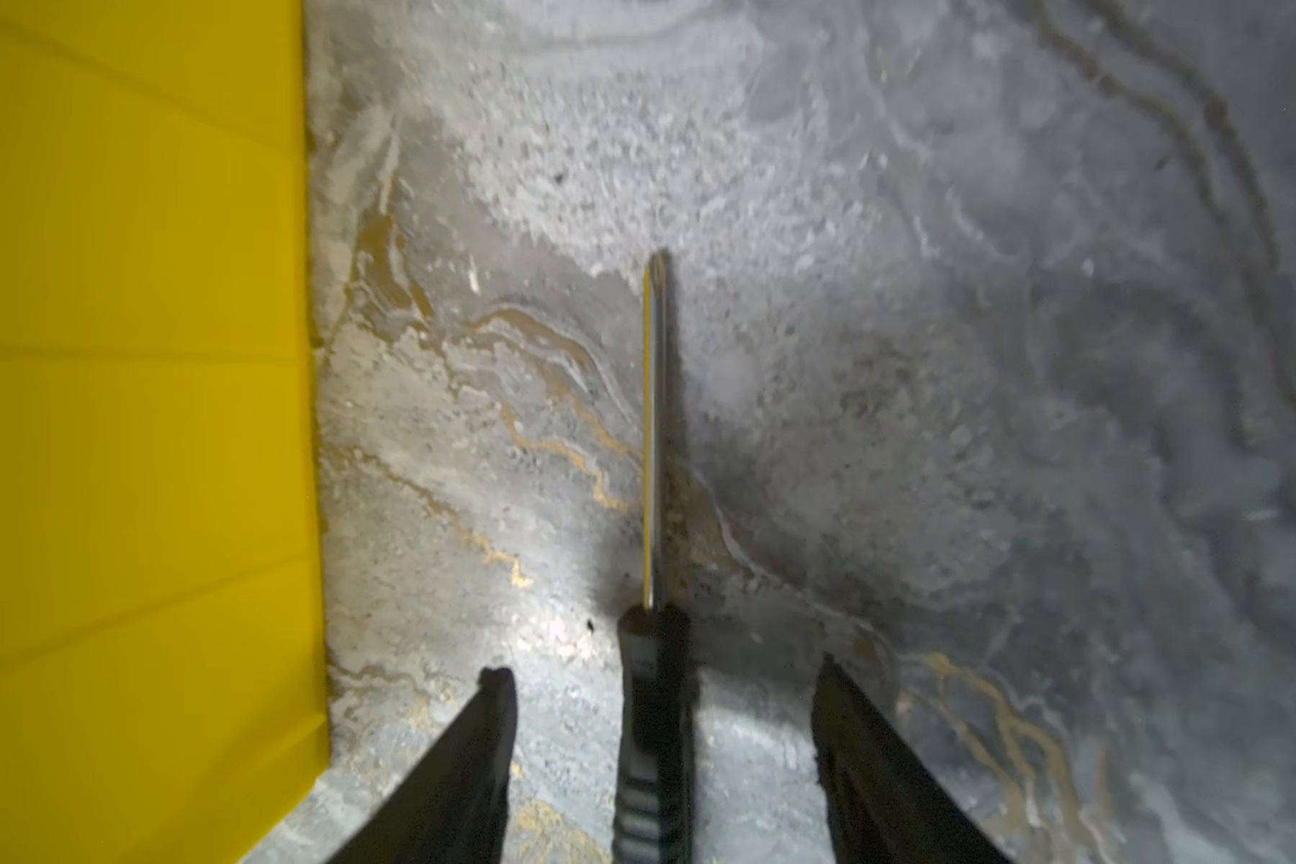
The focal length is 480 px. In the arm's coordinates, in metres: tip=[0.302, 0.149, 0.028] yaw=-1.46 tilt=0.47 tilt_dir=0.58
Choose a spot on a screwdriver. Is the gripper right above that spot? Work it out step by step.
Screwdriver: pixel (655, 628)
Going straight down, the gripper lands at: (680, 670)
Gap right in the image ≈ -0.006 m
Gap up in the image ≈ 0.008 m
Image right, in the arm's axes = (cos(yaw), sin(yaw)) = (cos(-1.46), sin(-1.46)) = (0.111, -0.994)
Image up, in the arm's axes = (-sin(yaw), cos(yaw)) = (0.994, 0.111)
Move = gap right * image right + gap up * image up = -0.006 * (0.111, -0.994) + 0.008 * (0.994, 0.111) = (0.007, 0.007) m
Target = tip + move = (0.302, 0.149) + (0.007, 0.007) = (0.309, 0.156) m
Length of the move = sqrt(0.007^2 + 0.007^2) = 0.010 m
Lined up (within 0.02 m)? 0.010 < 0.02, so yes
